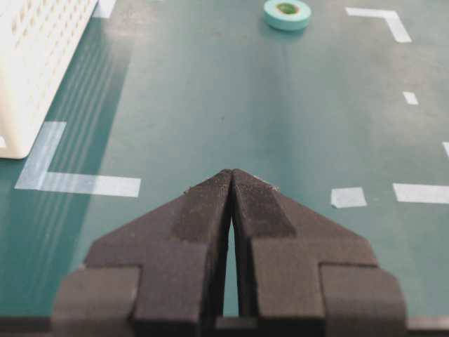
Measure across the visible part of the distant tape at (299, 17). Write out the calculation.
Actual size ≈ 5.0 cm
Opposite edges: (264, 15), (310, 15)
Size in pixels = 310 − 264 = 46 px
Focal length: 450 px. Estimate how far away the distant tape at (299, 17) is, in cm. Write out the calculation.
Distance from the camera = focal length × actual size / size in pixels = 450 × 5.0 / 46 = 48.9 cm
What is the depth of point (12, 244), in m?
0.282
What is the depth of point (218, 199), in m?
0.117
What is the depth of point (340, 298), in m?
0.070
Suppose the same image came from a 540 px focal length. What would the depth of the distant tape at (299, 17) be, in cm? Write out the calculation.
Distance from the camera = focal length × actual size / size in pixels = 540 × 5.0 / 46 = 58.7 cm
